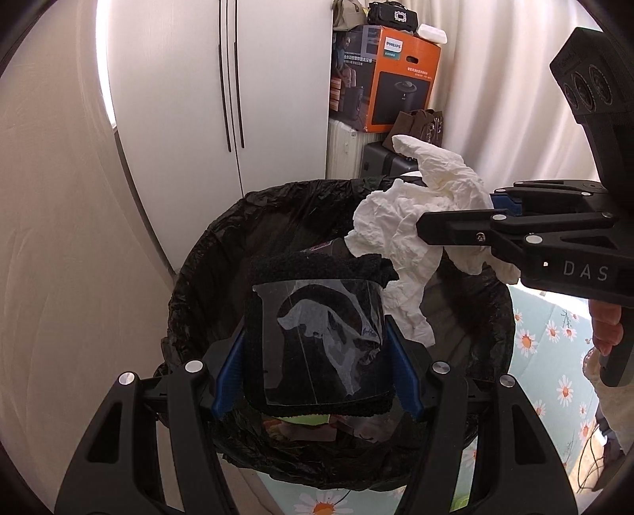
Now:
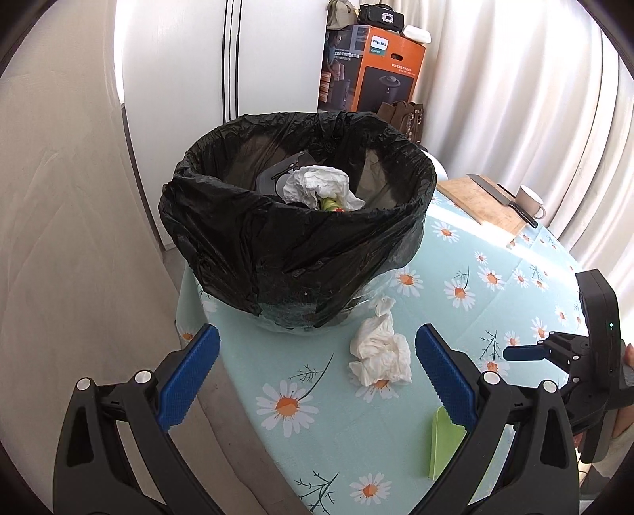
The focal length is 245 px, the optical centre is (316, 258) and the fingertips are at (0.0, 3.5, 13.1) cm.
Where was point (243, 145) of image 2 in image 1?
[249, 237]
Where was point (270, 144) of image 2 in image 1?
[289, 225]
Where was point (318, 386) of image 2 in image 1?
[352, 492]
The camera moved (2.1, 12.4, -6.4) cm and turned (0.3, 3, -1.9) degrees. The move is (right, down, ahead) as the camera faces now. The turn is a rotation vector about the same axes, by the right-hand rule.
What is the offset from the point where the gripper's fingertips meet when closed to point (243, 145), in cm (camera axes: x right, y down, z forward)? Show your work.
Match in image 1: (249, 237)
Lens distortion: too large to triangulate
Estimated depth: about 27.5 cm
Right of the camera: about -9.2 cm
Down from the camera: about -14.1 cm
From the fingertips = (right, down, depth) - fingertips = (-9.2, -14.1, 27.5) - (0.0, 3.5, 13.1) = (-9.2, -17.6, 14.4) cm
Is that point where the fingertips would close? no
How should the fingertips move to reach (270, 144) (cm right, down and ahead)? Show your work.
Match in image 1: (289, 225)
Lens distortion: too large to triangulate
Estimated depth: about 30.2 cm
Right of the camera: about -6.2 cm
Down from the camera: about -15.4 cm
From the fingertips = (right, down, depth) - fingertips = (-6.2, -15.4, 30.2) - (0.0, 3.5, 13.1) = (-6.2, -18.9, 17.1) cm
Is that point where the fingertips would close? no
